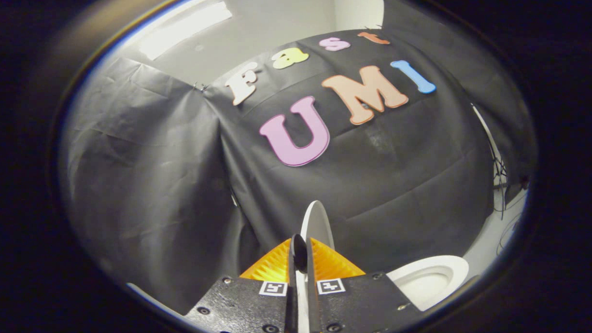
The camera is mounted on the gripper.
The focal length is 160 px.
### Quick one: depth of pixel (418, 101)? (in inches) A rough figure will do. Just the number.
18

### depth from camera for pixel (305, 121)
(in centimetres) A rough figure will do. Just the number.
63

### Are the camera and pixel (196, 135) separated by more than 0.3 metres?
Yes

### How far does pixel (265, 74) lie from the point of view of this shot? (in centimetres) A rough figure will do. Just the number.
79

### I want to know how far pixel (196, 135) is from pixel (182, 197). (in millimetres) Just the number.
399

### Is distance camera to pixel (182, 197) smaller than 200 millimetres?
No

